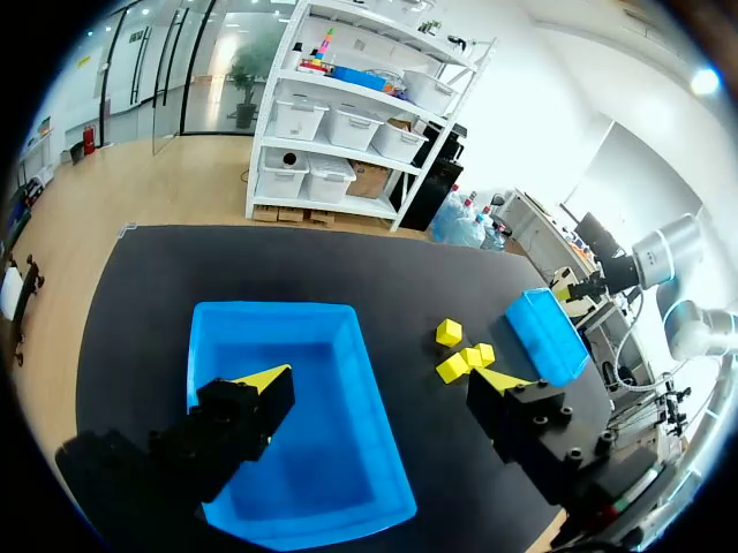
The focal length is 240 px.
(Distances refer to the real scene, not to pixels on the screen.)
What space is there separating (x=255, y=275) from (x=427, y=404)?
0.30 meters

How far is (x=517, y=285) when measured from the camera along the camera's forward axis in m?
0.64

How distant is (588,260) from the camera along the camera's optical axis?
1651 mm

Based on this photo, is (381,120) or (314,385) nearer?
(314,385)

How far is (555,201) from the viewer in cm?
279.7

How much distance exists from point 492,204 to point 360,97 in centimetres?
151.5

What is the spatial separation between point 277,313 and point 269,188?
1.36m

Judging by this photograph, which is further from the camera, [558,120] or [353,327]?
[558,120]

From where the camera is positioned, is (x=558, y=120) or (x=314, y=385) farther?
(x=558, y=120)

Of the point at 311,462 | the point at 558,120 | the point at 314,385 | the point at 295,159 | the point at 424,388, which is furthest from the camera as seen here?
the point at 558,120

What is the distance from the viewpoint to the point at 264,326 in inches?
9.20

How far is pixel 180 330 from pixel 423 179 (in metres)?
1.75

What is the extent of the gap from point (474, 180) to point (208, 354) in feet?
8.80

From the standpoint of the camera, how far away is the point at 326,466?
195 mm

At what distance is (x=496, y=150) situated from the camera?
206.0 centimetres

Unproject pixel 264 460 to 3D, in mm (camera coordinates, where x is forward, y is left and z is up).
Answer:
(173, 115, -179)

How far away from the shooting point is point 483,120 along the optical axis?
1.78m

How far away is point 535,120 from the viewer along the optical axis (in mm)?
1809

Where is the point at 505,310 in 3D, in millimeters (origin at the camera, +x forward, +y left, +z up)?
(516, -295, -68)

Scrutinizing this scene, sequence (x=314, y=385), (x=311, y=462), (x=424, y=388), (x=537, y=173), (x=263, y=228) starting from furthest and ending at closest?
(x=537, y=173) > (x=263, y=228) > (x=424, y=388) > (x=314, y=385) > (x=311, y=462)

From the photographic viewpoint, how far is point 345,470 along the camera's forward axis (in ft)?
0.65

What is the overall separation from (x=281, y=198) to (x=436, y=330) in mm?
1357

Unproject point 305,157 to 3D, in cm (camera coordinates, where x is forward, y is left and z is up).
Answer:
(131.3, 46.5, 77.1)
